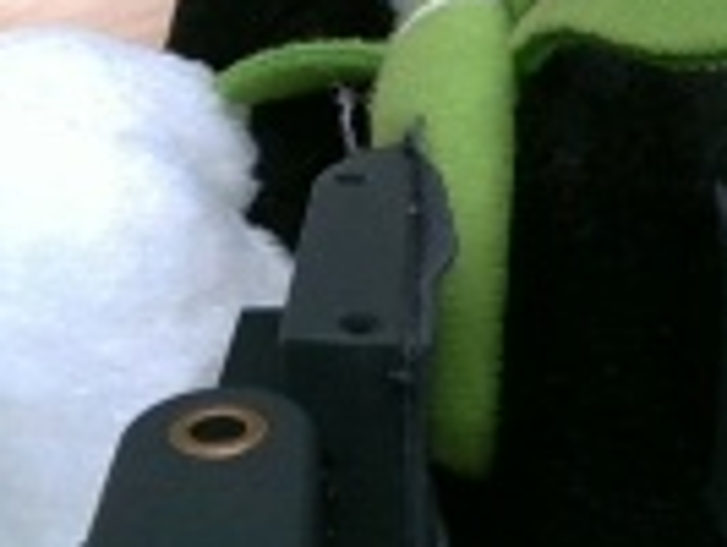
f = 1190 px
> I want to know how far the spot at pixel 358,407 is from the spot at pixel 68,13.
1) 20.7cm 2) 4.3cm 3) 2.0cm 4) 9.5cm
1
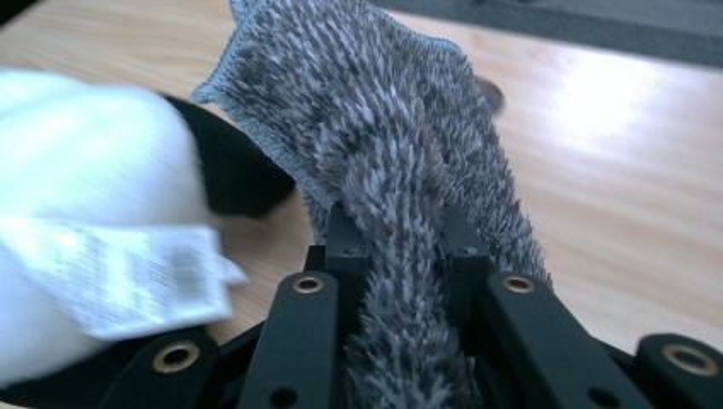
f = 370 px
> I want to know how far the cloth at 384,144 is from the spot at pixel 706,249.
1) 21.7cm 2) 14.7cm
1
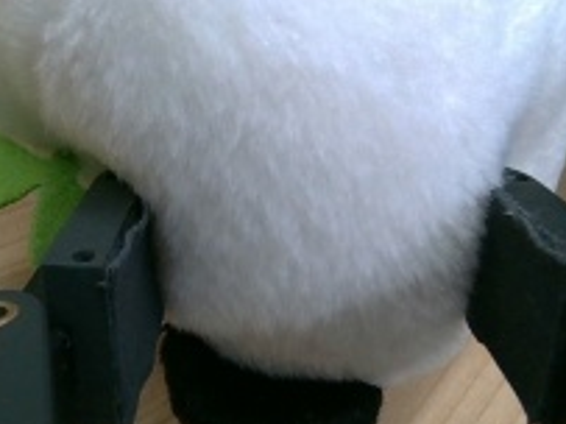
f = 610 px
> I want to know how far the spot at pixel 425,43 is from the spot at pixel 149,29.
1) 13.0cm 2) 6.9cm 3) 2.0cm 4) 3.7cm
4
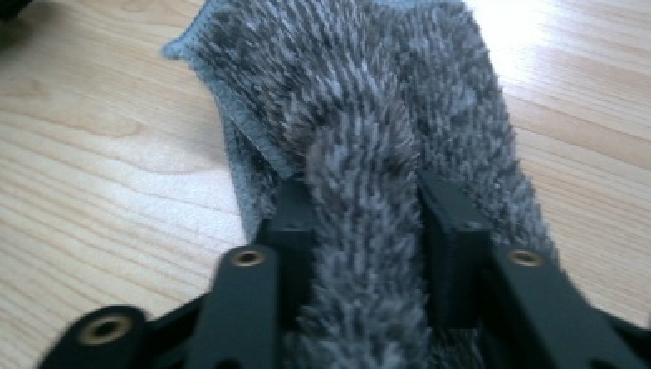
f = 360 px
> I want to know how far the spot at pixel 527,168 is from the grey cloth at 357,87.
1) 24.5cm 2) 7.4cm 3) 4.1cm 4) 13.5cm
2
